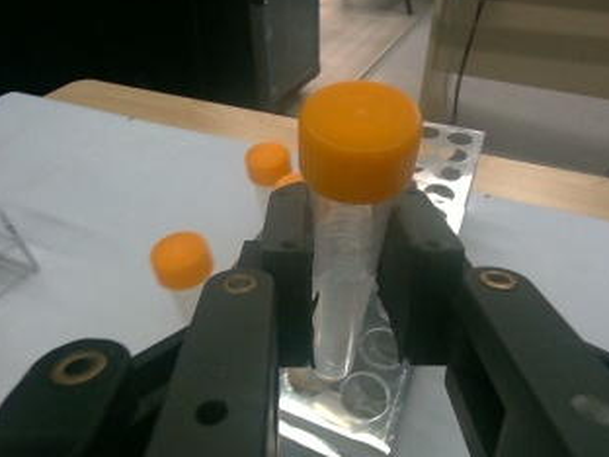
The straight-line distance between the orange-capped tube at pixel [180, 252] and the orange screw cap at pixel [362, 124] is 10.8cm.
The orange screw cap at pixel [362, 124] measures 1.7cm across.
